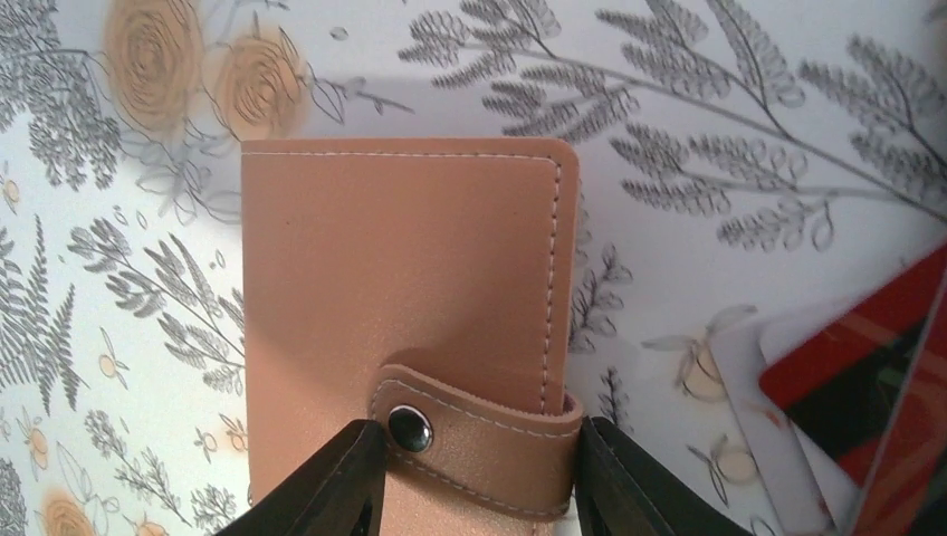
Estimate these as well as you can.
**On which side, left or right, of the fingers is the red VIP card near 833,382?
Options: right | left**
right

